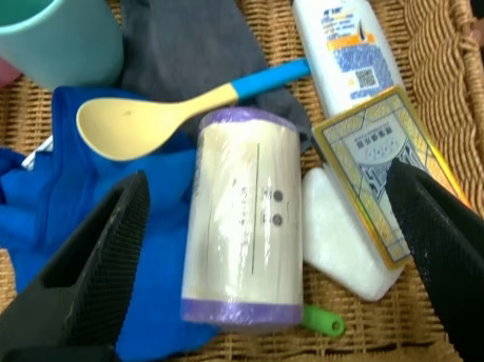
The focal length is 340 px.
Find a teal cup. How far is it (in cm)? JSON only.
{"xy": [55, 37], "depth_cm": 17.5}
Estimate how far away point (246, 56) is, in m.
0.234
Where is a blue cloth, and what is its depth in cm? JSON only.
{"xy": [25, 205], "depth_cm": 18.4}
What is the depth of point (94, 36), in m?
0.195
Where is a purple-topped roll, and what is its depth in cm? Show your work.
Position in the image: (243, 272)
Endpoints: (240, 330), (255, 109)
Apparent span = sqrt((255 - 240)^2 + (330 - 109)^2) = 222 px
Real span ≈ 11.7 cm
Depth = focal length * real span / apparent span = 340 * 11.7 / 222 = 17.9 cm
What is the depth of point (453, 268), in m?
0.085
